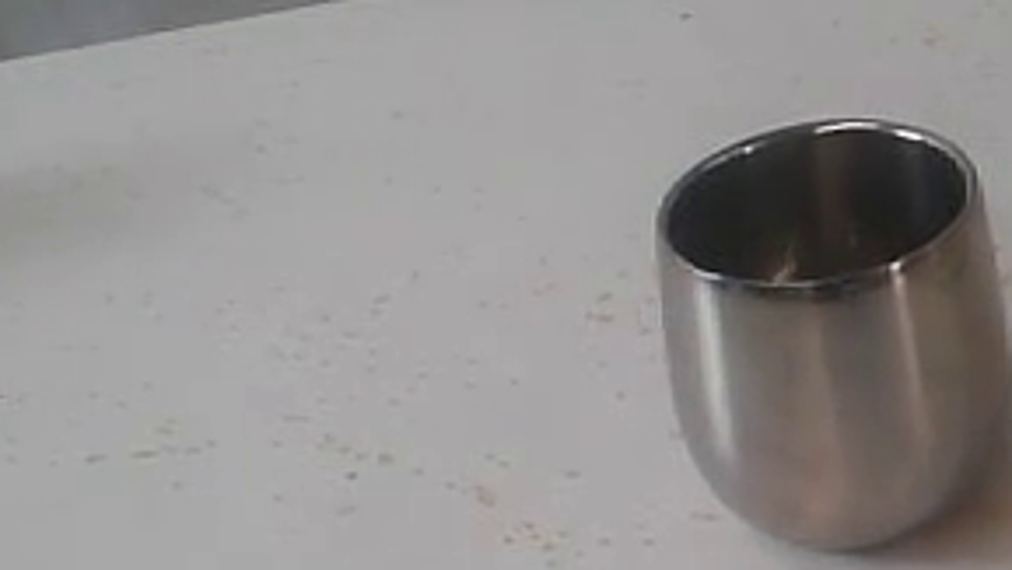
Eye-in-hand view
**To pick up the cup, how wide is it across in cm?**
6.9 cm.

